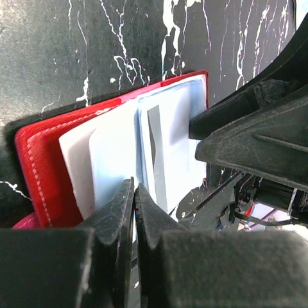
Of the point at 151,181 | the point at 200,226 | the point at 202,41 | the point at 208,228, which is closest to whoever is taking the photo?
the point at 151,181

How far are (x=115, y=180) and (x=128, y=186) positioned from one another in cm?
1.2

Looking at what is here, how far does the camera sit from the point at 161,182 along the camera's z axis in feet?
0.593

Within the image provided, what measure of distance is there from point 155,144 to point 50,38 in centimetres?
8.8

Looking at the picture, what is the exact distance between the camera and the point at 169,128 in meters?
0.177

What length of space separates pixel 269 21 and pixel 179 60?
205 millimetres

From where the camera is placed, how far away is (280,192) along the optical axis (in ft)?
1.363

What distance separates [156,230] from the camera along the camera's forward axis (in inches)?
3.13

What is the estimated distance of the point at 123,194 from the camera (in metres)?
0.119

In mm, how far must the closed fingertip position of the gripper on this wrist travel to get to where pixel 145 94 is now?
57

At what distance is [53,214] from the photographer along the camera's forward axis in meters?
0.116

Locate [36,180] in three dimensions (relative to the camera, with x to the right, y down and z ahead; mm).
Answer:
(-51, 12, 106)

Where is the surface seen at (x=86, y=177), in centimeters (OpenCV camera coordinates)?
(-3.4, 1.2, 12.5)

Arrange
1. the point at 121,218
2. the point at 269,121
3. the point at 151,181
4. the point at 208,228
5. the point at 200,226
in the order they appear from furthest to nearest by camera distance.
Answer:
the point at 208,228 > the point at 200,226 > the point at 151,181 > the point at 269,121 > the point at 121,218

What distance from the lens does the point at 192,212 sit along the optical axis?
0.273 m

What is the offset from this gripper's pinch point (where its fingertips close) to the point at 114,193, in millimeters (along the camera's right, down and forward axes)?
(-11, 3, -6)

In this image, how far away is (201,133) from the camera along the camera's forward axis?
19.8 centimetres

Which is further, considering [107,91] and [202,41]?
[202,41]

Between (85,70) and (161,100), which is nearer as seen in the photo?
(85,70)

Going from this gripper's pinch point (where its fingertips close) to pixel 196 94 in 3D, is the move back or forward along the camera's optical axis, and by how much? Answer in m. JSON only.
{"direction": "forward", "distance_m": 0.051}

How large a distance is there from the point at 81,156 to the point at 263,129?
0.345 ft

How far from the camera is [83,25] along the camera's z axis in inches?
4.41

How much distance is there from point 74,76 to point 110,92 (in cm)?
2.5

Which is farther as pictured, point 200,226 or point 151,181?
point 200,226

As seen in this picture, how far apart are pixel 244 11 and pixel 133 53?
6.62 inches

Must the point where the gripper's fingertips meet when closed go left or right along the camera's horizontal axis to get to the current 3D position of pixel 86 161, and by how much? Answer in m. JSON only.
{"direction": "left", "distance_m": 0.022}

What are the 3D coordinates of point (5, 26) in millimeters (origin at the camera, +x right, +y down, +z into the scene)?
(-53, -46, 87)
